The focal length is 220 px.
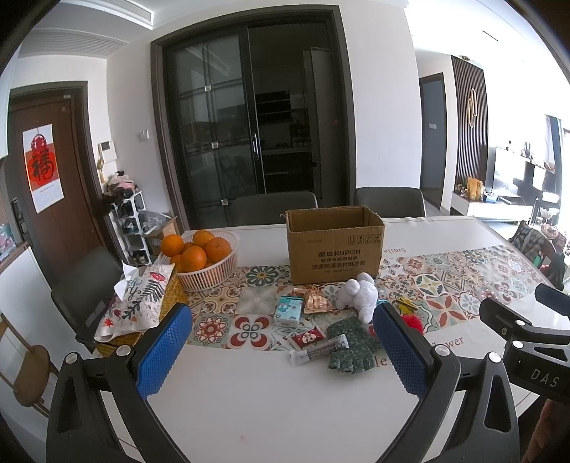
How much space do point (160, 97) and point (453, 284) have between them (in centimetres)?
217.7

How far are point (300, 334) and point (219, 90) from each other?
1791mm

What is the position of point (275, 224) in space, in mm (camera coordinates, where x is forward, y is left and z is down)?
(925, 29, -77)

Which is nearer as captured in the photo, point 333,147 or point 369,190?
point 369,190

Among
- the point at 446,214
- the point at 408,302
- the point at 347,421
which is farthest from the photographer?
the point at 446,214

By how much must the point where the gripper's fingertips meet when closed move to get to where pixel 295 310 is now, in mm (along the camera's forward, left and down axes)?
(321, -28, 109)

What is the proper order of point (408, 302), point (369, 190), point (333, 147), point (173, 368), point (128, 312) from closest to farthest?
point (128, 312), point (173, 368), point (408, 302), point (369, 190), point (333, 147)

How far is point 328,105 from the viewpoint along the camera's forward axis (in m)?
1.529

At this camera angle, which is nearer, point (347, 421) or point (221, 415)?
point (347, 421)

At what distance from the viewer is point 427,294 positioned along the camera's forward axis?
0.462 metres

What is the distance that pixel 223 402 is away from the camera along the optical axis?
0.967ft

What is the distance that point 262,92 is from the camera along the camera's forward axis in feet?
5.489

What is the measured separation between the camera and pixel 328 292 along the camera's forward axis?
0.526 m

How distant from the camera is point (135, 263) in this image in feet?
6.074

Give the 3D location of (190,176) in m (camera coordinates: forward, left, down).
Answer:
(1.762, 0.812, -0.588)

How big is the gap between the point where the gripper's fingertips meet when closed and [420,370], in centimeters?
8.9

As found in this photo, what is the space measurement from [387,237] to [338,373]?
55.6 cm

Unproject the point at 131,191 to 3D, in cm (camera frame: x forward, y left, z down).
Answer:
(154.6, 131.0, -44.1)

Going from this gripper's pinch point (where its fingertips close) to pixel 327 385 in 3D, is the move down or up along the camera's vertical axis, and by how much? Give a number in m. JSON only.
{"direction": "down", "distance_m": 0.212}

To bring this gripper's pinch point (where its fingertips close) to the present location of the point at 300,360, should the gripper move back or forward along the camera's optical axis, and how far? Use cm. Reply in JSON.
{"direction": "forward", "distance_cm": 23.2}

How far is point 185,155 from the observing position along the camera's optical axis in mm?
1668

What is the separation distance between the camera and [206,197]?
1.855 metres

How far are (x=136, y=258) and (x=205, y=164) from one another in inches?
44.84

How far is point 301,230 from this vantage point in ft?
2.096

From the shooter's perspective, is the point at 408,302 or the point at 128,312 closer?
the point at 128,312

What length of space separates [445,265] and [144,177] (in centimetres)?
218.6

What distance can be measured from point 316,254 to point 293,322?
0.169 meters
